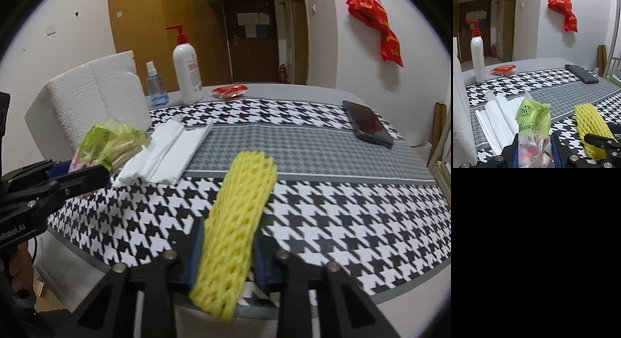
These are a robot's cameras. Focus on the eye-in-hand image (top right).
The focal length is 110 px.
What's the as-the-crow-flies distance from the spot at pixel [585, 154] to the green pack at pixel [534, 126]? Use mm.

Roughly 114 mm.

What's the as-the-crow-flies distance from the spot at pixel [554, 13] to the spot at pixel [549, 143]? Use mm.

Roughly 1542 mm.

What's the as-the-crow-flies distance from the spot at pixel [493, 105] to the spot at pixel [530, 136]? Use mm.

Roughly 147 mm.

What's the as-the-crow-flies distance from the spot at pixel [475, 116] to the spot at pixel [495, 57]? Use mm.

Roughly 3608 mm.

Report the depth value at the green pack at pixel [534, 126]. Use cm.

Roughly 10.7 cm.

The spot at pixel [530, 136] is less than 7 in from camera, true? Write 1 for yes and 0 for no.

1

